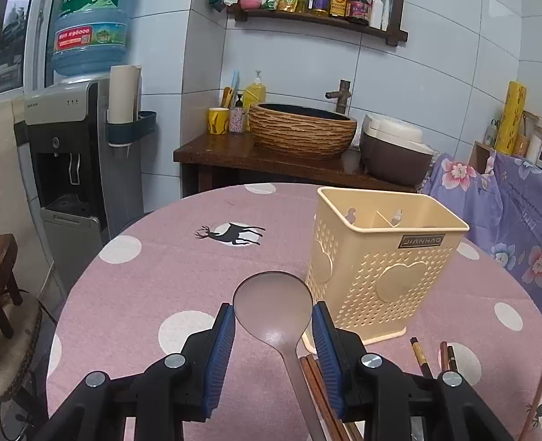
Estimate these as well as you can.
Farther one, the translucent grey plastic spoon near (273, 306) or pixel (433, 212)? pixel (433, 212)
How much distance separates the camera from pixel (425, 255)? 21.0 cm
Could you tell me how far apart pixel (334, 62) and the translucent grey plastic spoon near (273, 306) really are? 119.1 cm
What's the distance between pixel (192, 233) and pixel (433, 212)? 34.4 cm
